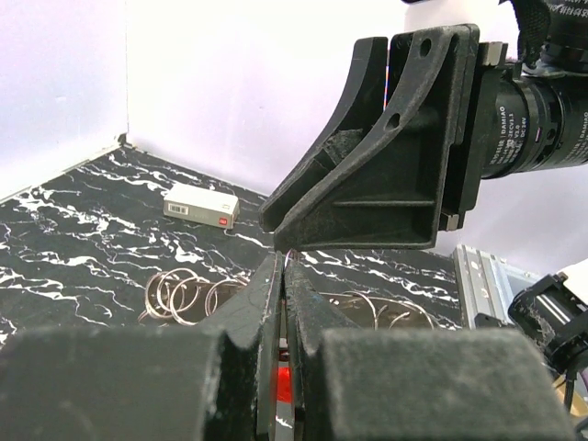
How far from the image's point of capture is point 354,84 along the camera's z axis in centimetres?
20.0

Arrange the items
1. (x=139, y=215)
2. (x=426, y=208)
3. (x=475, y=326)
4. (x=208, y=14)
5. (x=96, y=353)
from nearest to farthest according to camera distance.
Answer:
(x=96, y=353)
(x=426, y=208)
(x=475, y=326)
(x=139, y=215)
(x=208, y=14)

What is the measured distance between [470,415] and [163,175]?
71.8 centimetres

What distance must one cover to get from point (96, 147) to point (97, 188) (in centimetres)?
16.4

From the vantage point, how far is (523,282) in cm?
65.2

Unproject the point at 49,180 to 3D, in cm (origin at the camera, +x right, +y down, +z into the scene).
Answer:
(-40.2, -7.2, 60.2)

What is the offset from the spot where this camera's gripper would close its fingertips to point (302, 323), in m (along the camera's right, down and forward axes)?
(0.005, 0.004, -0.068)

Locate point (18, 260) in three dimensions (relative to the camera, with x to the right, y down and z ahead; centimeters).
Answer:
(-34.0, 4.7, 45.1)

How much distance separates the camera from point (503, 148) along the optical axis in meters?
0.185

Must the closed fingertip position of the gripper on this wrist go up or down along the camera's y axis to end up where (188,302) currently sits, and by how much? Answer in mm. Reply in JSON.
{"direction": "down", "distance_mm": 82}

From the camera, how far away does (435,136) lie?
16.6 centimetres

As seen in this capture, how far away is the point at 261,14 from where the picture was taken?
0.599 metres

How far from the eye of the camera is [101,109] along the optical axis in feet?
2.332

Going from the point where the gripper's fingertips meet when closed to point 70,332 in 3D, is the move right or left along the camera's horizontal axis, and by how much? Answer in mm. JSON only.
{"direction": "left", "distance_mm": 19}

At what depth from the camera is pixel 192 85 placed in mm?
702

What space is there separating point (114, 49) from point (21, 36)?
190 millimetres

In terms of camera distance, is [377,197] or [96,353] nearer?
[96,353]

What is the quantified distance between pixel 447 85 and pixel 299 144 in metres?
0.542

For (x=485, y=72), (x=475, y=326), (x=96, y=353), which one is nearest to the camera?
(x=96, y=353)

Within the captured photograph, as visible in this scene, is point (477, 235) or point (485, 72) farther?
point (477, 235)

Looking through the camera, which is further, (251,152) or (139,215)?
(251,152)

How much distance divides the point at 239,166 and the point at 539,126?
24.27 inches

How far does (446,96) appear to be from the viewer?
0.510ft

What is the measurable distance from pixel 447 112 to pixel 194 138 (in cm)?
66.9

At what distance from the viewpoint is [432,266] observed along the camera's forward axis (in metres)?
0.635

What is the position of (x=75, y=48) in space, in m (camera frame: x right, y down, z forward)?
(-0.361, -0.298, 0.607)

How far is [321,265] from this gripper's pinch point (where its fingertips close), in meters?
0.428
